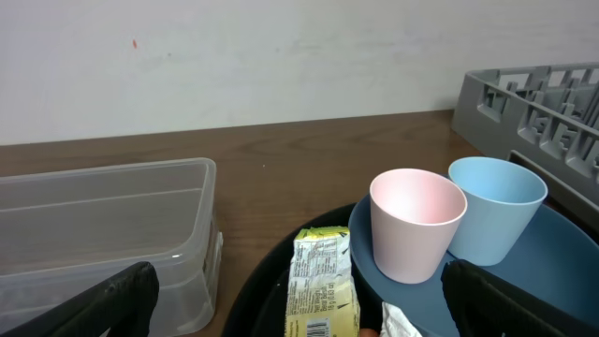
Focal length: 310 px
Query: Would a person carrying the pink cup over to the round tray seen at (549, 265) have to move it toward the right or the left side of the photo?
Result: Right
Query: In the image, is the round tray seen at (549, 265) up or down from the pink cup?
Result: Down
Query: In this gripper camera view, is the pink cup too wide to fit between fingers that open to 30 mm? Return a boolean.
Result: True
